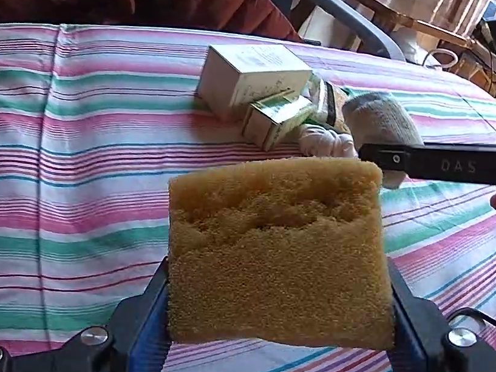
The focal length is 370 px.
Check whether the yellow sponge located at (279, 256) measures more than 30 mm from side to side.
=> yes
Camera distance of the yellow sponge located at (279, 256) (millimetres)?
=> The distance from the camera to the yellow sponge located at (279, 256) is 107 mm.
